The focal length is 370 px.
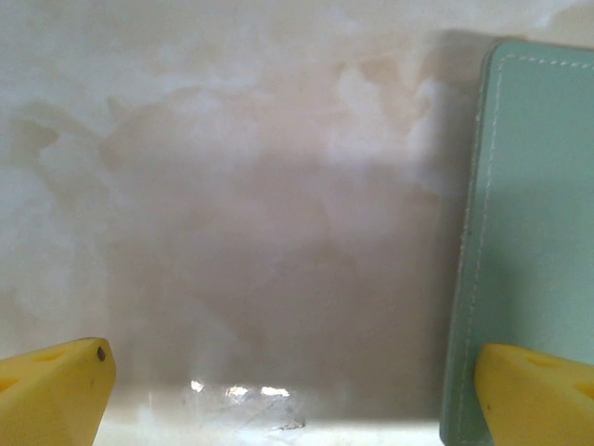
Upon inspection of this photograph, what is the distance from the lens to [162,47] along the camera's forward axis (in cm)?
9.9

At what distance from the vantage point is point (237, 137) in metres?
0.100

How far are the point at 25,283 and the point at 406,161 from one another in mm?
113

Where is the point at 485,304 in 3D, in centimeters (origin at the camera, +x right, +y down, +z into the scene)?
(5.0, 2.0, 9.2)

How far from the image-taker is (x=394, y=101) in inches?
3.90

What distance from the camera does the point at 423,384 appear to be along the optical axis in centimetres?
10.5

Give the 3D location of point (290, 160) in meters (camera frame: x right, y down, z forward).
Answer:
(0.000, -0.018, 0.101)

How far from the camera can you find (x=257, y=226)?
102 millimetres

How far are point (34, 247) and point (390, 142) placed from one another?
0.105 m

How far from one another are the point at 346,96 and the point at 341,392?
0.084 metres

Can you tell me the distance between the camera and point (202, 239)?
0.336ft

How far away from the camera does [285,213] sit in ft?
0.333

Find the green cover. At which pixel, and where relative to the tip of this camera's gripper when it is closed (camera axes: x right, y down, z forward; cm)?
[534, 232], offset (6.1, -3.3, -0.2)

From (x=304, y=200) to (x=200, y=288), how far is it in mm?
39

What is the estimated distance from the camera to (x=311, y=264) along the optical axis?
103 millimetres
